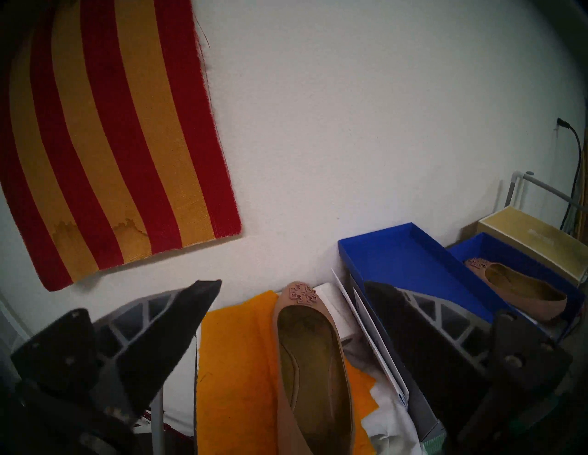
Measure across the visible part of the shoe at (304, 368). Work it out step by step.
Real span ≈ 7.4 cm
Opposite edges: (279, 370), (345, 367)
Span in pixels = √((345 - 279)² + (370 - 367)²) = 66 px
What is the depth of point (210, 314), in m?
0.321
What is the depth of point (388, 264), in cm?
41.5
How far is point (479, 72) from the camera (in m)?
0.361
